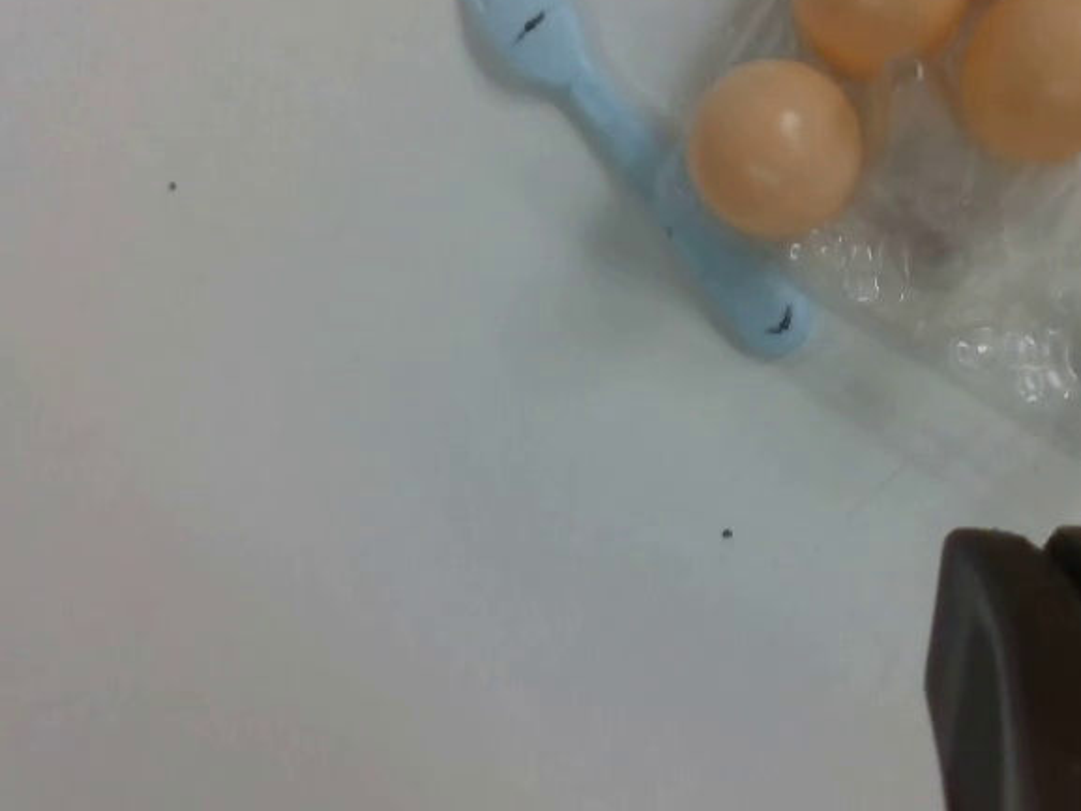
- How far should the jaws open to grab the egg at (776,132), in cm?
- roughly 4.2 cm
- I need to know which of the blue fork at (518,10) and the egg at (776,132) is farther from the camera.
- the blue fork
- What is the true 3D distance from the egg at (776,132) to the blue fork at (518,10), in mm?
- Looks like 114 mm.
